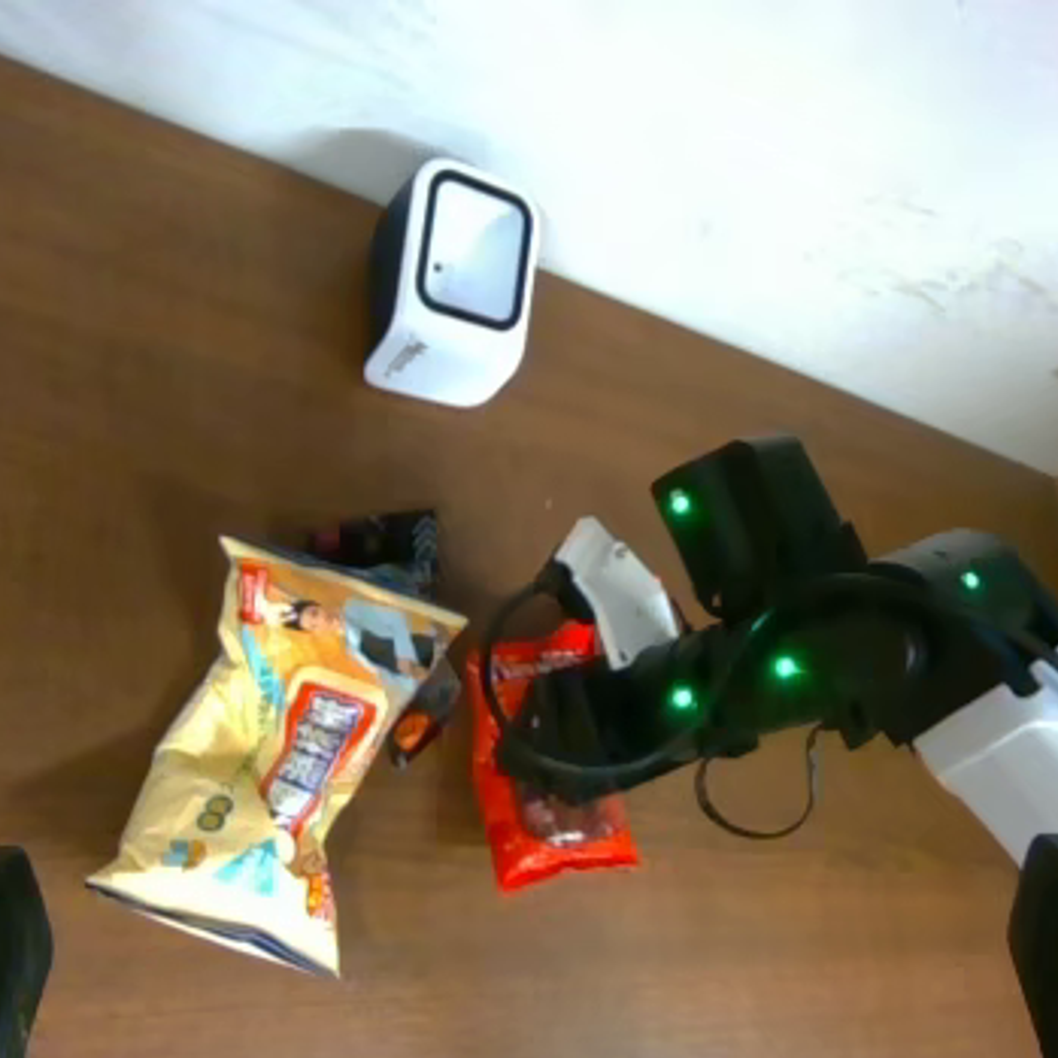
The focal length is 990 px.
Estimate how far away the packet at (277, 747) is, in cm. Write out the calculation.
Physical span ≈ 17.3 cm
Edges: (208, 939), (340, 574)
Span in the image = √((340 − 208)² + (939 − 574)²) = 388 px
Distance = focal length × physical span / span in the image = 990 × 17.3 / 388 = 44.1 cm
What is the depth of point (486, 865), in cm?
55.7
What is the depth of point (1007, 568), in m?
0.390
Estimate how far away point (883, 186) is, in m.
0.658
